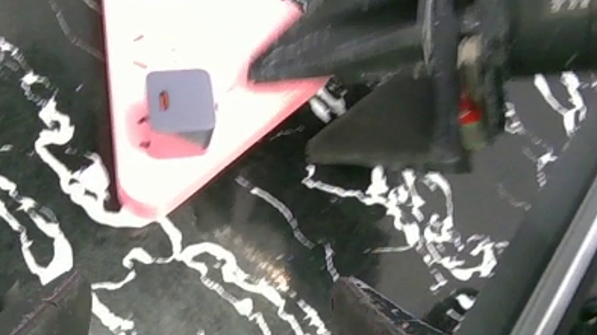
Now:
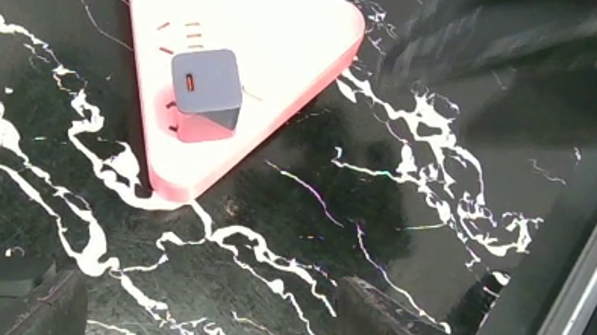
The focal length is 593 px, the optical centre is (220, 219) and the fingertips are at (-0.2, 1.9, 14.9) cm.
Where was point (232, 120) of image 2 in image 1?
[205, 138]
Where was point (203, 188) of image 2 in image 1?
[173, 205]
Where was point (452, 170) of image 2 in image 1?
[421, 192]
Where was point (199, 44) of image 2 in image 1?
[173, 59]
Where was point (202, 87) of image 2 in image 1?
[176, 106]
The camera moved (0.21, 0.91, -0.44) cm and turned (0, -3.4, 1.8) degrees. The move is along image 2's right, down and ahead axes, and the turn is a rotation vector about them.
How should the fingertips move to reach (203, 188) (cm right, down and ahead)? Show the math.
In image 1: (173, 205)
Lens distortion: small
Without the rotation = (173, 205) rotated by (0, 3.4, -1.8) degrees = (208, 206)
Disparity in y = 206 - 188 = 18 px
Pixels from centre = 206 - 219 = -13 px
Depth = (focal length × move down - pixels from centre × move ahead) / disparity = (593 × 0.91 - (-13) × (-0.44)) / 18 = (539.63 - 5.72) / 18 = 533.91 / 18 = 29.7 cm
Right of the camera = (x - centre x) × depth / focal length = (203 - 220) × 29.7 / 593 = -0.9 cm
Down from the camera = (y - centre y) × depth / focal length = (188 - 219) × 29.7 / 593 = -1.6 cm
Offset = (right, down, depth) - fingertips = (-0.9, -1.6, 29.7) - (-0.2, 1.9, 14.9) = (-0.7, -3.5, 14.8) cm
Between the fingers? no
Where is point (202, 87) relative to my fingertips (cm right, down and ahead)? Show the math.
In image 1: (176, 106)
Lens distortion: small
Without the rotation = (176, 106) rotated by (0, 3.4, -1.8) degrees = (208, 107)
Disparity in y = 107 - 87 = 20 px
Pixels from centre = 107 - 219 = -112 px
Depth = (focal length × move down - pixels from centre × move ahead) / disparity = (593 × 0.91 - (-112) × (-0.44)) / 20 = (539.63 - 49.28) / 20 = 490.35 / 20 = 24.5 cm
Right of the camera = (x - centre x) × depth / focal length = (202 - 220) × 24.5 / 593 = -0.7 cm
Down from the camera = (y - centre y) × depth / focal length = (87 - 219) × 24.5 / 593 = -5.5 cm
Offset = (right, down, depth) - fingertips = (-0.7, -5.5, 24.5) - (-0.2, 1.9, 14.9) = (-0.5, -7.4, 9.6) cm
Between the fingers? no
